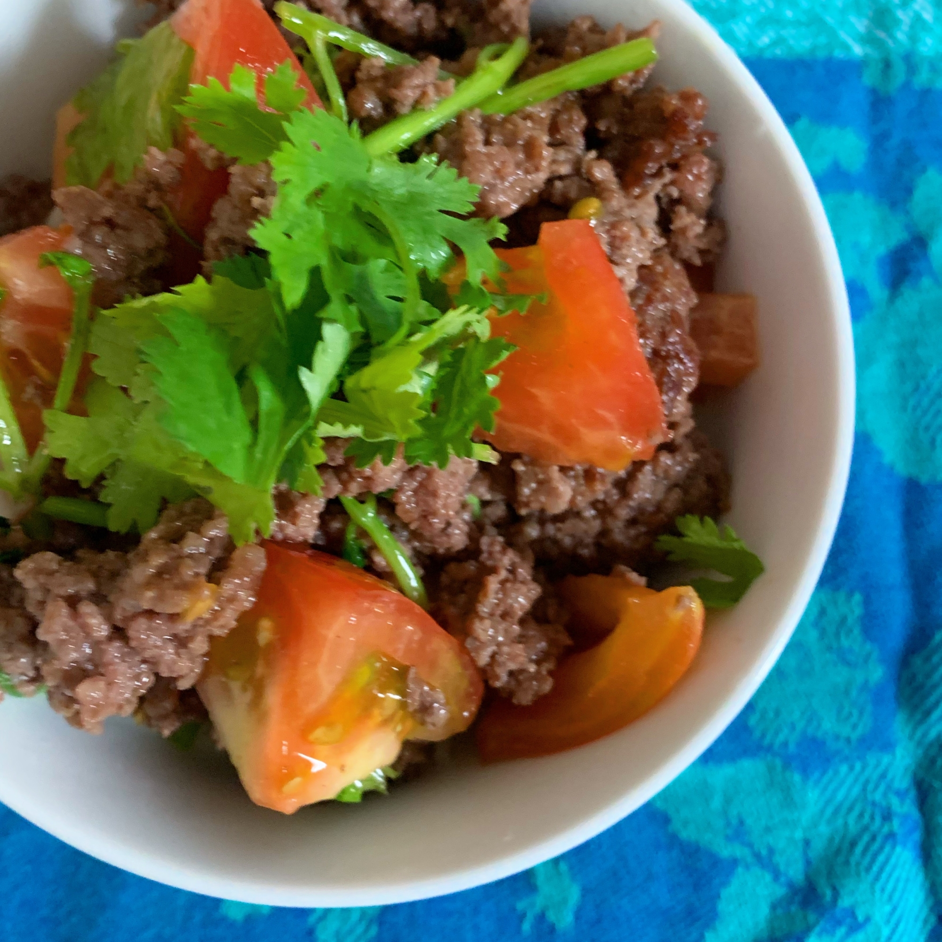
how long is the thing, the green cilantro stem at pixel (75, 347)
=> 35 millimetres.
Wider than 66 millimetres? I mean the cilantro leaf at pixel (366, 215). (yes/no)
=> No.
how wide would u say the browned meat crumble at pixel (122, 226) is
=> 18 millimetres.
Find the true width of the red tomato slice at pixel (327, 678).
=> 36 millimetres.
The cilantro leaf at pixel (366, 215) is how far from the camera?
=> 186 millimetres.
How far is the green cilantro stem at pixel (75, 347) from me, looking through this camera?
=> 195 millimetres.
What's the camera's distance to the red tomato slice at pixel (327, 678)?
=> 197 millimetres.
